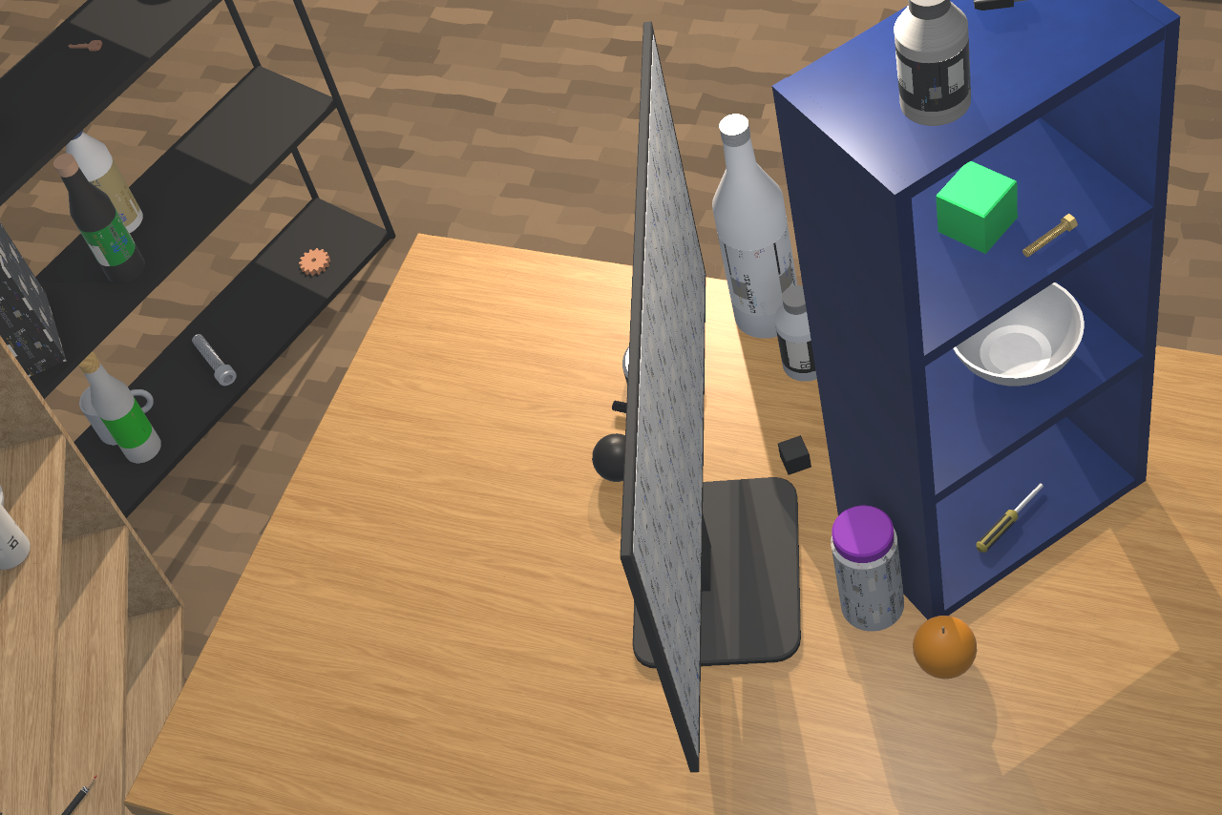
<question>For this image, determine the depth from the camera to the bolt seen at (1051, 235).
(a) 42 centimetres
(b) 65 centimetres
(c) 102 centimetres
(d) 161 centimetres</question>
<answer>d</answer>
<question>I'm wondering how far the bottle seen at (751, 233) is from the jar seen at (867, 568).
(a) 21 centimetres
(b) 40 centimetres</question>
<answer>b</answer>
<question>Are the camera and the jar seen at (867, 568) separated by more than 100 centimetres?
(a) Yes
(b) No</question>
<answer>a</answer>
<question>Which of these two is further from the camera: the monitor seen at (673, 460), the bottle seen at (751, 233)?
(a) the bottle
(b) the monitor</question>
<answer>a</answer>
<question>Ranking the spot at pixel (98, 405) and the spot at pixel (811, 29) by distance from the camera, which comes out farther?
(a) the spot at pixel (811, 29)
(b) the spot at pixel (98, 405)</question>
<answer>a</answer>
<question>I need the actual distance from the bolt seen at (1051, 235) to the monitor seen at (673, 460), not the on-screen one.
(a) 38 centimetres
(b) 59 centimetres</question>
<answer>a</answer>
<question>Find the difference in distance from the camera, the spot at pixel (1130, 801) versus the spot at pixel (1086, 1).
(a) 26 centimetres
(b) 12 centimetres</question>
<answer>a</answer>
